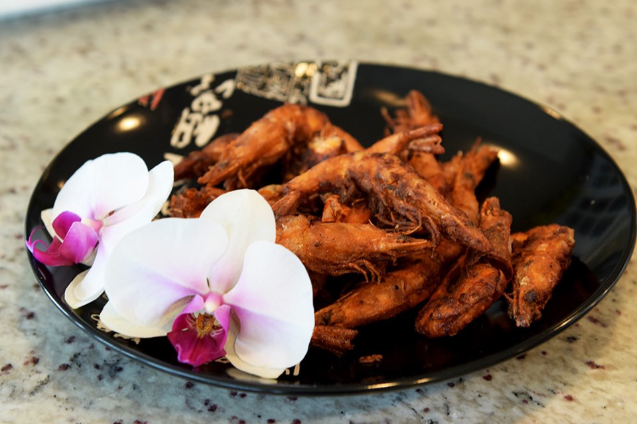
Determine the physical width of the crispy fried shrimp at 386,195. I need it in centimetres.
2.3 centimeters

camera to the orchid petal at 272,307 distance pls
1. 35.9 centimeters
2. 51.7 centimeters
1

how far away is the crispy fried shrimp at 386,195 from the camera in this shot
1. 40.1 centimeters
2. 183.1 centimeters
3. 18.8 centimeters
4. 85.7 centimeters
1

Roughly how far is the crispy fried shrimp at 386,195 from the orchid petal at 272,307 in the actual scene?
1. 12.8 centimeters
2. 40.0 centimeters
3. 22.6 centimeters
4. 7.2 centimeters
4

